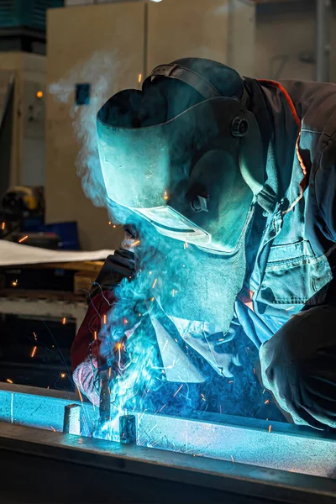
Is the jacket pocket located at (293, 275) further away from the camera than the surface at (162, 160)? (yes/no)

Yes

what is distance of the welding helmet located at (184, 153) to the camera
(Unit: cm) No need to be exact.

The camera is 159cm from the welding helmet located at (184, 153).

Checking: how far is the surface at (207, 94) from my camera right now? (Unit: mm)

Estimated at 1611mm.

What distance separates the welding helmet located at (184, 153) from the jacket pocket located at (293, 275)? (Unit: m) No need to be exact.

I get 0.40m.

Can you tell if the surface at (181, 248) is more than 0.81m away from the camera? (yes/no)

Yes

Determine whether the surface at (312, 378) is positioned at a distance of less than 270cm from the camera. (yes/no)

Yes

